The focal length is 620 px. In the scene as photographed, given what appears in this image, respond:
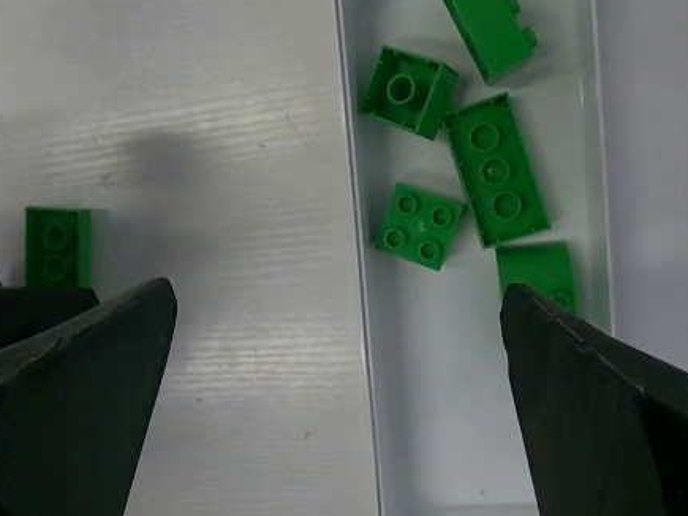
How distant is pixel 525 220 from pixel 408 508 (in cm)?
15.1

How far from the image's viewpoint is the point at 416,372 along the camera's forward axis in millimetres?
305

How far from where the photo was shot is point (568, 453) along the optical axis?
103 millimetres

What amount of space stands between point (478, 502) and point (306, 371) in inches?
4.16

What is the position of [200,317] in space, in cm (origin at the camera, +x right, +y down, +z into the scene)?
(-7.4, 3.0, 32.4)

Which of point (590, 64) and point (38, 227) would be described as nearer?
point (590, 64)

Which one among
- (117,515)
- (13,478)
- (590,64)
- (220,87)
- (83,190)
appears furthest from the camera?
(83,190)

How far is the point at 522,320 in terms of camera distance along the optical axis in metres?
0.131

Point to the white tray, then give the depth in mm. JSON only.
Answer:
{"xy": [473, 461], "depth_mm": 306}

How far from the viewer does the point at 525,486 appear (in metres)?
0.303

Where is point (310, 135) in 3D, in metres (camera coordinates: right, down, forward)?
(-0.016, -0.060, 0.301)

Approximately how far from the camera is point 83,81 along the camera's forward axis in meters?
0.318

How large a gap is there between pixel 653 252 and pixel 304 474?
20.2cm

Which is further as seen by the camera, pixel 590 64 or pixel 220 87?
pixel 220 87

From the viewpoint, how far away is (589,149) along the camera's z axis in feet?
0.874

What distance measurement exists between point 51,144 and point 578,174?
266 millimetres

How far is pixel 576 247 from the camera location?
0.284 metres

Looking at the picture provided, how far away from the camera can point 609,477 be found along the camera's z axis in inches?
3.40
